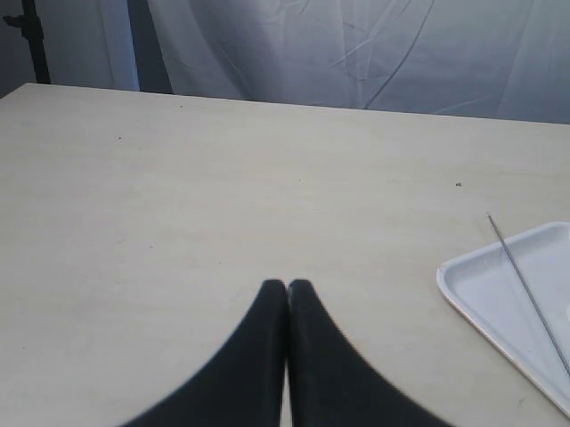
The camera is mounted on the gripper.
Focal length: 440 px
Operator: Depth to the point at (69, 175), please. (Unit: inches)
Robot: It's roughly 17.9 in from the lens.
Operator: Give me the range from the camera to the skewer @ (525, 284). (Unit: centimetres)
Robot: Looks like 36.7 cm.
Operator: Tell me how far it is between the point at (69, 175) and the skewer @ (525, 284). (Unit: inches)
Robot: They're about 17.4 in apart.
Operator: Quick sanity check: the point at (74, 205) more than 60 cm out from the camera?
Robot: no
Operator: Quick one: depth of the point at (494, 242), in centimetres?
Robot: 41.0 cm, roughly.
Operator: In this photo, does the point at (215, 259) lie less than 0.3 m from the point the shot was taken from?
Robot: no
